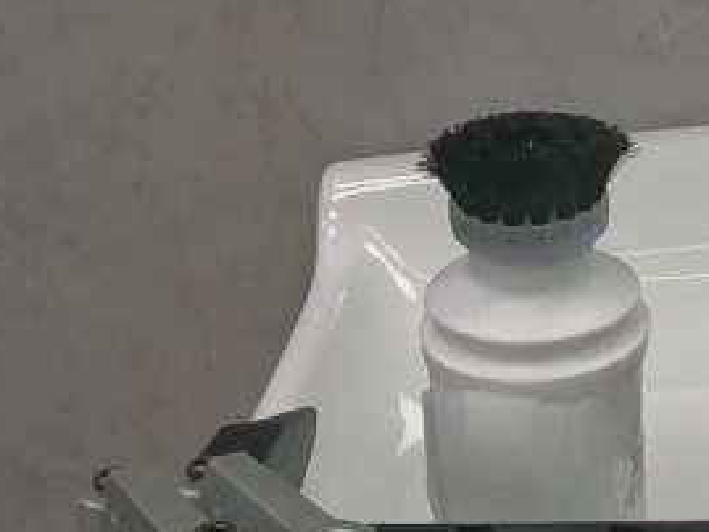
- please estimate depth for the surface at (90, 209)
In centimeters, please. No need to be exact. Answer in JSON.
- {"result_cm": 44}
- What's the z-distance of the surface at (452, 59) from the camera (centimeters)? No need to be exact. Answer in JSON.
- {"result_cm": 39}
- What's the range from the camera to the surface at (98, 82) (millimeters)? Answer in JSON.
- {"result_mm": 412}
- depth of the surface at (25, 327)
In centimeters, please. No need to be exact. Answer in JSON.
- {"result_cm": 47}
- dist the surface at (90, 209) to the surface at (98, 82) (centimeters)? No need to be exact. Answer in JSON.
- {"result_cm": 6}
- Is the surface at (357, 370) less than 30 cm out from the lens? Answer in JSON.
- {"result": false}
